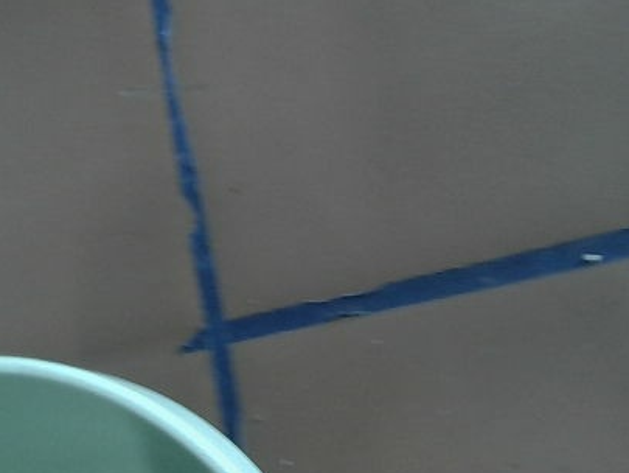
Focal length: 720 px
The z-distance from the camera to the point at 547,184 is 0.259 m.
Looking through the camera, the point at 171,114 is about 0.323 m away.
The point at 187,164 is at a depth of 0.317 m.
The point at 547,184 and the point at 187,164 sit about 0.150 m from each other.
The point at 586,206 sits 0.253 m from the camera.
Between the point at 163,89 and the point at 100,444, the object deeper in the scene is the point at 163,89.
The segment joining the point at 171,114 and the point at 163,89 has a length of 0.013 m.
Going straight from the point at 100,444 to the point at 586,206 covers 0.177 m.
